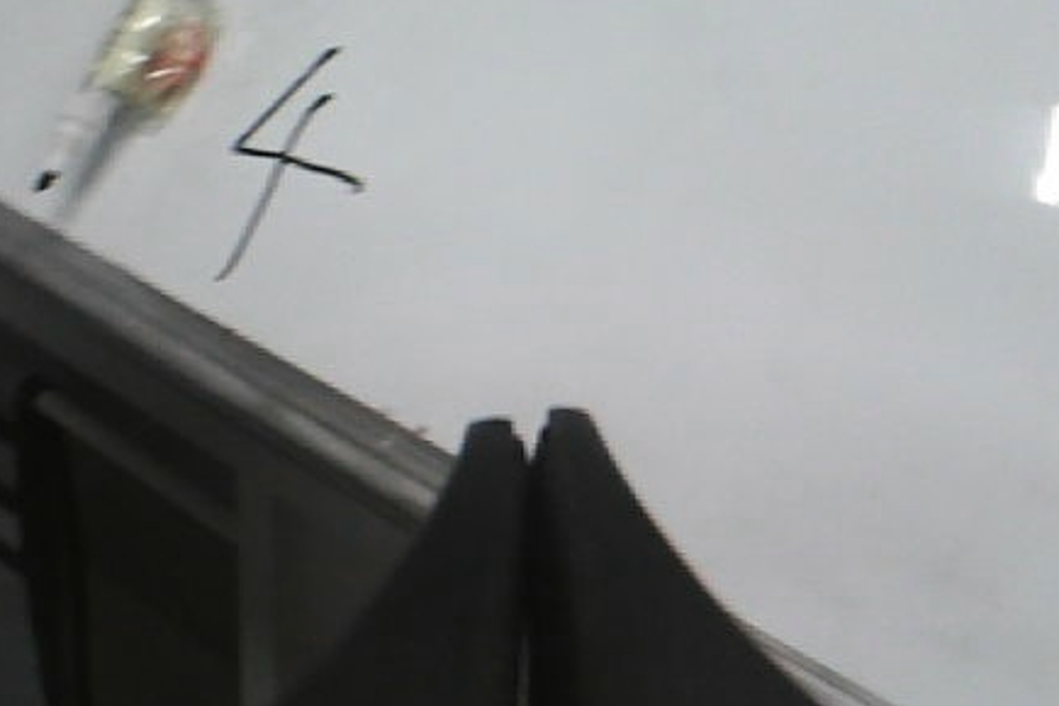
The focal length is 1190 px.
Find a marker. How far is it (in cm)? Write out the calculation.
Pixel: (154, 54)
Endpoints: (118, 20), (202, 69)
Apparent span = sqrt((202 - 118)**2 + (69 - 20)**2) = 97 px
True span ~ 3.4 cm
Depth = focal length * true span / apparent span = 1190 * 3.4 / 97 = 41.7 cm
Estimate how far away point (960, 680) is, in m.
0.258
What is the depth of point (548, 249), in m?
0.342
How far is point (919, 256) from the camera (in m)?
0.300
